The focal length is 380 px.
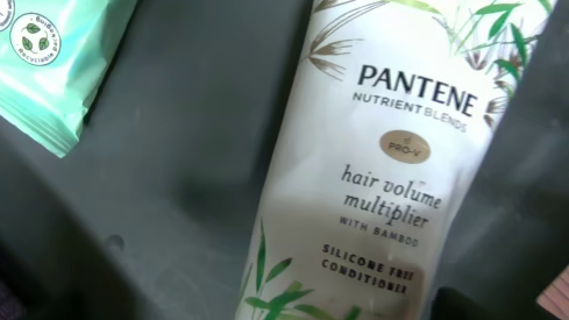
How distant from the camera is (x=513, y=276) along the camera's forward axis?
0.134 m

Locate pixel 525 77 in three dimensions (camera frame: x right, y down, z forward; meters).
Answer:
(0.080, -0.027, 0.134)

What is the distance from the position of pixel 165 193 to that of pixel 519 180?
0.122 metres

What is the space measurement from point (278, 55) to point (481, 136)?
0.218 feet

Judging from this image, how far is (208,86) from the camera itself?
0.423 ft

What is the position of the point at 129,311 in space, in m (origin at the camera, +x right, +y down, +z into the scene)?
(-0.058, 0.056, 0.134)

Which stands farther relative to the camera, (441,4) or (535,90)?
(535,90)

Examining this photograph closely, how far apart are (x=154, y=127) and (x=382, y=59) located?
7.7 cm

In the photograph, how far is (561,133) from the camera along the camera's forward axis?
13.4 centimetres

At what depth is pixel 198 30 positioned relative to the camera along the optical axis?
0.127 metres

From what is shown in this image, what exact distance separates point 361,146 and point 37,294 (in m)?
0.129

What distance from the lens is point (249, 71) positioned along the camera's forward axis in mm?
129

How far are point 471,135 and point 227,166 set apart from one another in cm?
7.5

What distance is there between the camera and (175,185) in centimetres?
13.1

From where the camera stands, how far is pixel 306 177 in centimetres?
10.3

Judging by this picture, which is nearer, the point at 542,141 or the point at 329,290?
the point at 329,290

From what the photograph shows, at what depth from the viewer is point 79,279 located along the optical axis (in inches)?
5.21

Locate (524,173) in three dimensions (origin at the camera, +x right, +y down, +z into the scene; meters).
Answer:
(0.081, 0.005, 0.134)

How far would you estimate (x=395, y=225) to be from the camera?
9.9 centimetres

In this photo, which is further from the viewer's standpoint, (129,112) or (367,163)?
(129,112)
